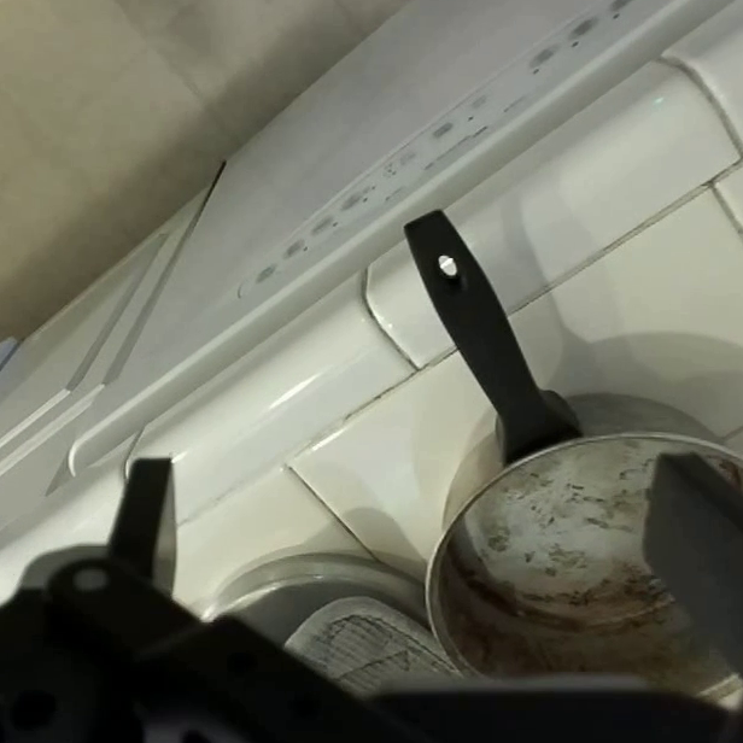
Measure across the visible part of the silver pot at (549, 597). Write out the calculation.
Actual span ≈ 13.3 cm
Edge pixels: (433, 628), (621, 395)
Apparent span = √((621 − 433)² + (628 − 395)²) = 299 px
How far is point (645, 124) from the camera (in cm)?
34.5
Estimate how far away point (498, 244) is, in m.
0.374
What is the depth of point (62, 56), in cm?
126.6
